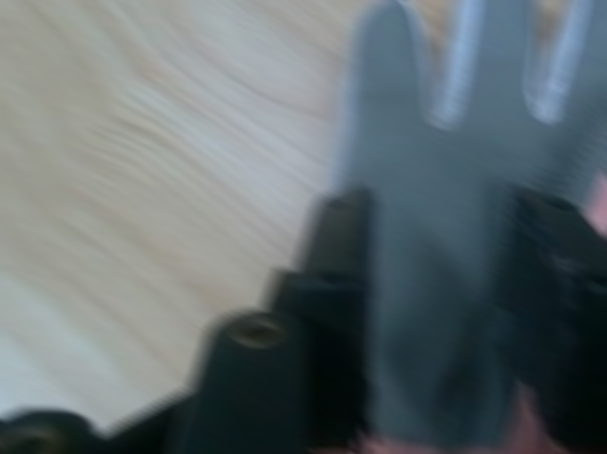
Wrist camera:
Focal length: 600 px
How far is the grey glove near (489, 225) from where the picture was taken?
11.4 centimetres
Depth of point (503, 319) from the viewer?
9.7 centimetres
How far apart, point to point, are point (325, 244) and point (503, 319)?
3.5 centimetres
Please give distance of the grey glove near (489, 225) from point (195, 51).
11.8 centimetres
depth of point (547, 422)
7.8 centimetres
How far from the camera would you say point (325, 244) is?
8.5 centimetres
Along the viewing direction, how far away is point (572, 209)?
8.9 centimetres
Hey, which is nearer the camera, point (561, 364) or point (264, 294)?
Point (561, 364)
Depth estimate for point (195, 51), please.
19.2 centimetres
